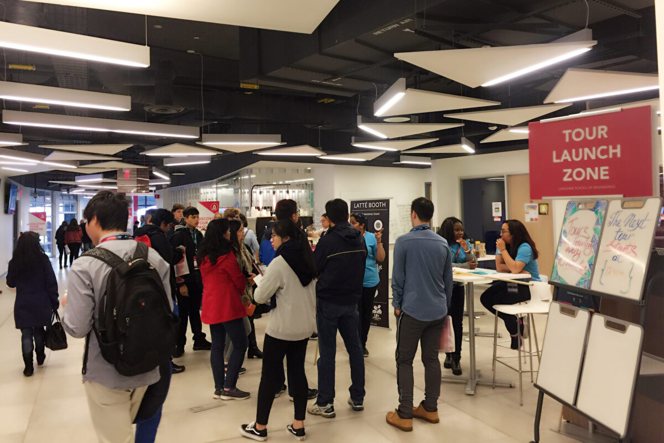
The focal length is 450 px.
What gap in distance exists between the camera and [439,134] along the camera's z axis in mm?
10602

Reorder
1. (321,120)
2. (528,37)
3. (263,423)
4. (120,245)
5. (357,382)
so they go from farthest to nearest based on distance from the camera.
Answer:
1. (321,120)
2. (528,37)
3. (357,382)
4. (263,423)
5. (120,245)

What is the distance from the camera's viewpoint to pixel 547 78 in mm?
6848

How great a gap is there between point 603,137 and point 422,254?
4.73ft

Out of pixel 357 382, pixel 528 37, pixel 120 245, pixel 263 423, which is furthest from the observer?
pixel 528 37

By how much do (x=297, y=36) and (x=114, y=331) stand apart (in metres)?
4.20

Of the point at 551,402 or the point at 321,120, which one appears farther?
the point at 321,120

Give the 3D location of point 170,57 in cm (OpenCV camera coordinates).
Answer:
(-268, -272, 749)

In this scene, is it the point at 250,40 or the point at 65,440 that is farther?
the point at 250,40

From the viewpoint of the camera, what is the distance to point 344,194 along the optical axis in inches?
472

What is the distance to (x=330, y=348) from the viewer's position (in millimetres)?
3650

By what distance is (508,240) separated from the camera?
5031 mm

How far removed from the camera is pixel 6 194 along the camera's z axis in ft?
47.1

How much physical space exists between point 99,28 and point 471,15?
4.88m

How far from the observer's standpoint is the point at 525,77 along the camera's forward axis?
680cm

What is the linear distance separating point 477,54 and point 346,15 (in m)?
1.53

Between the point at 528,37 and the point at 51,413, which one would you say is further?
the point at 528,37

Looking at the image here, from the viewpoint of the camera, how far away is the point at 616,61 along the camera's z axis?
6.48 m

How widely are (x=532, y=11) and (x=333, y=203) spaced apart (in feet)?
9.34

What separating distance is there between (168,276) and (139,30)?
537cm

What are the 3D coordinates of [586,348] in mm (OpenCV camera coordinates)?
(1565, 778, 2781)

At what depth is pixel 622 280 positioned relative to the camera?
2.59 metres

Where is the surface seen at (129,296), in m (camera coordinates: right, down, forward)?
(-0.91, 0.34, 2.03)
